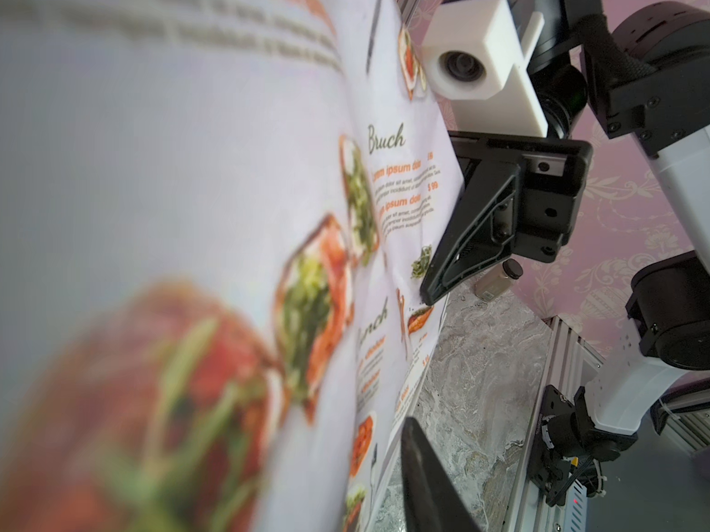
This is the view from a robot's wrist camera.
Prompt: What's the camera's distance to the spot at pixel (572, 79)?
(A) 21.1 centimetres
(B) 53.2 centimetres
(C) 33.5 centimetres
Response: A

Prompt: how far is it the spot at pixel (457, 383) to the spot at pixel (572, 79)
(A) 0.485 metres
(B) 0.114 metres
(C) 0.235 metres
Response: A

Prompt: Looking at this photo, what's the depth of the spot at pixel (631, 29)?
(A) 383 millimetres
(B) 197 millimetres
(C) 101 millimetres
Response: B

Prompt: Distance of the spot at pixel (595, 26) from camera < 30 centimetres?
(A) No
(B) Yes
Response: B

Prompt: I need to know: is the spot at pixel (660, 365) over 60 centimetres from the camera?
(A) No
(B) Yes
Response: A

